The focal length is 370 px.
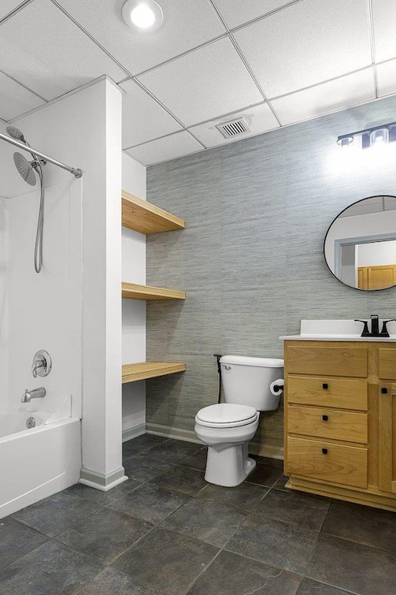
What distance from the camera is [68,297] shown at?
7.43 ft

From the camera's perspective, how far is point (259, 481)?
7.11 feet

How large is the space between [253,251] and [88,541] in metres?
2.07

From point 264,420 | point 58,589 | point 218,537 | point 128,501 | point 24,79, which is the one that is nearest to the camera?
point 58,589

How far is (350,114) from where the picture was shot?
252cm

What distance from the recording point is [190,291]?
3012 millimetres

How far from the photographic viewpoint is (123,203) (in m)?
2.51

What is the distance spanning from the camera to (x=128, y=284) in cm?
240

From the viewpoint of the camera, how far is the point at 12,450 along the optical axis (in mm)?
1755

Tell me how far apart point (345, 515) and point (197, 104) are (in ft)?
8.32

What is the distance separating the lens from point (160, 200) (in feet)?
10.5

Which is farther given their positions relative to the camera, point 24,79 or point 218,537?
point 24,79

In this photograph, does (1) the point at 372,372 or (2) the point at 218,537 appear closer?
(2) the point at 218,537

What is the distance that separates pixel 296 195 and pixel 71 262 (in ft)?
5.25

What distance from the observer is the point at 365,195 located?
244 cm

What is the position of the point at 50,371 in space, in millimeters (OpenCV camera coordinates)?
(-951, 480, 2296)

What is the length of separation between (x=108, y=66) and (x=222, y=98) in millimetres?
711

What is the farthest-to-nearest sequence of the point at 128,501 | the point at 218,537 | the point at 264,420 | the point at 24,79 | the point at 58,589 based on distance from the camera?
the point at 264,420
the point at 24,79
the point at 128,501
the point at 218,537
the point at 58,589

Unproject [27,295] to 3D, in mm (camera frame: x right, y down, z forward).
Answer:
(-1159, -12, 2453)

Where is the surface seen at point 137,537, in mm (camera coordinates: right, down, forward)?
(-270, 1066, 1547)

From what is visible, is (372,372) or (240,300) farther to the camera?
(240,300)

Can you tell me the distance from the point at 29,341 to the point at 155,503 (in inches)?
52.6

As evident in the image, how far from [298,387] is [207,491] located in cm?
79
